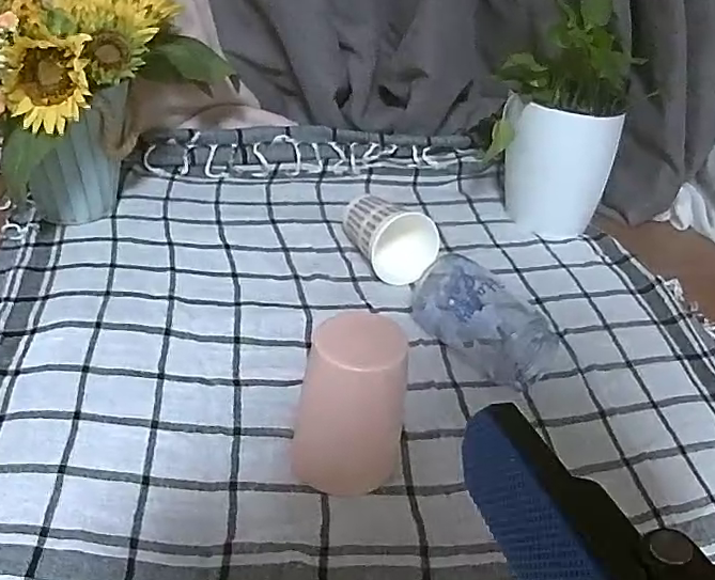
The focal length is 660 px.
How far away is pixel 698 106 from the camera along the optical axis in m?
0.71

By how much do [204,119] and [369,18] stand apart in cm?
24.8

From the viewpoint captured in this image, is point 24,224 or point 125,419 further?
point 24,224

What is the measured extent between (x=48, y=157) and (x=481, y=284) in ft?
1.46

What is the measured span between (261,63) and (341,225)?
0.840 feet

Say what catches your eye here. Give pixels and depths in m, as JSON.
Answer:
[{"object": "plain pink plastic cup", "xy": [351, 404], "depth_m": 0.380}]

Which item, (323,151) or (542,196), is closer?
(542,196)

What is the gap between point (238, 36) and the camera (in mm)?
782

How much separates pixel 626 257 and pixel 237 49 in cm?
54.2

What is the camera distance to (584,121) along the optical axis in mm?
648

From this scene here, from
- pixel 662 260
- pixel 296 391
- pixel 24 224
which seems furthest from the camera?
pixel 662 260

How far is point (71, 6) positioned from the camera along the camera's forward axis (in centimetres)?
54.0

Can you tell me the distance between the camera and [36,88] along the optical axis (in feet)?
1.70

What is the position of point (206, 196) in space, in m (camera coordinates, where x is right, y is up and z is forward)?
(-0.176, 0.111, 0.753)

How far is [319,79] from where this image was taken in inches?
30.69

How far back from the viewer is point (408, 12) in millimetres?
724

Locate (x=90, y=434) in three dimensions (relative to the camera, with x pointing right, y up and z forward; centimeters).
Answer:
(-18.4, -10.6, 42.9)

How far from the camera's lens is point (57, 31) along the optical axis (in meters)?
0.51
